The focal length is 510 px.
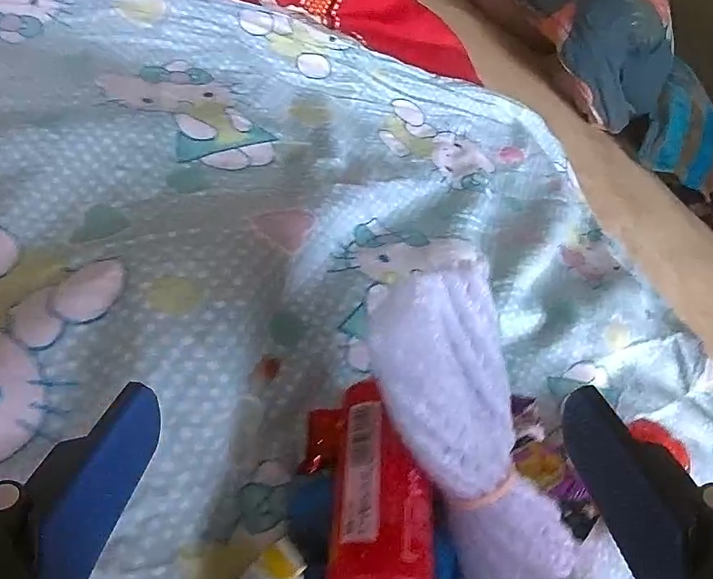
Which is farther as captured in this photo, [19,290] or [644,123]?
[644,123]

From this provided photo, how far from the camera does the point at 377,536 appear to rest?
0.144 meters

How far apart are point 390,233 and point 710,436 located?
0.324 meters

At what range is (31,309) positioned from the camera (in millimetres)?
156

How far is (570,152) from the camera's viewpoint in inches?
28.24

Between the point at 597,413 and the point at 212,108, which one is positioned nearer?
the point at 597,413

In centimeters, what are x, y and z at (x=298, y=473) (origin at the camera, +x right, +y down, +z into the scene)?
(-2.3, 7.3, 19.0)

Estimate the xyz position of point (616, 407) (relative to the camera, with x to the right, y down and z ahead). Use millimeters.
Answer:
(181, 85, 312)

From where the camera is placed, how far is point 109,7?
27.6 cm

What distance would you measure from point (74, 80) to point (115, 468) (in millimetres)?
245

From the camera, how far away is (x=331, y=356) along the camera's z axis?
0.743 feet

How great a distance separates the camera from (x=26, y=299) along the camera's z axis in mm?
159

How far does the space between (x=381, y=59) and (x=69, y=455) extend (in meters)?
0.430

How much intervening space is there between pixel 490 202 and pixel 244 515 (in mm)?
309

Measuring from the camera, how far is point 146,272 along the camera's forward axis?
0.604 feet

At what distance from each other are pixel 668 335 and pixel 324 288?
0.325 meters

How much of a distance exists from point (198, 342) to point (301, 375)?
53 mm

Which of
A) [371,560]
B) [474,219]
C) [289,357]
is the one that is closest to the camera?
[371,560]

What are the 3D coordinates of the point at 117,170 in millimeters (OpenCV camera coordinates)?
(-116, -56, 220)

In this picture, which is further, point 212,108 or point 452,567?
point 212,108

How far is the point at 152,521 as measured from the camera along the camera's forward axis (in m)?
0.144

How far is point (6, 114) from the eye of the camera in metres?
0.200

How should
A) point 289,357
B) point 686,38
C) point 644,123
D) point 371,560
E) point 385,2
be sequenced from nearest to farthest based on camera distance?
point 371,560 < point 289,357 < point 385,2 < point 644,123 < point 686,38
